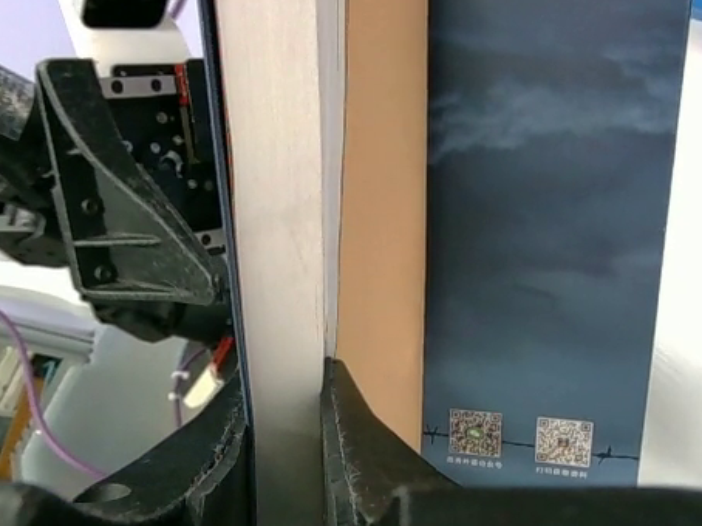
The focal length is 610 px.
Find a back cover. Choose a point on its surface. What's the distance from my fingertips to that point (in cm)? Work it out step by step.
Where the fingertips would meet: at (293, 371), depth ~ 14.9 cm
Back cover: at (557, 20), depth ~ 16.9 cm
Forward = object depth - fingertip depth = 16.9 - 14.9 = 2.0 cm
Right of the fingertips ~ 7.3 cm
Down from the fingertips ~ -9.5 cm
Distance = sqrt(forward**2 + right**2 + down**2) = sqrt(2.0**2 + 7.3**2 + (-9.5)**2) = 12.1 cm
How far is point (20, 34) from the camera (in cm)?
67.1
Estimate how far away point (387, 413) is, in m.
0.197
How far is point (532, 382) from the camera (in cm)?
20.7
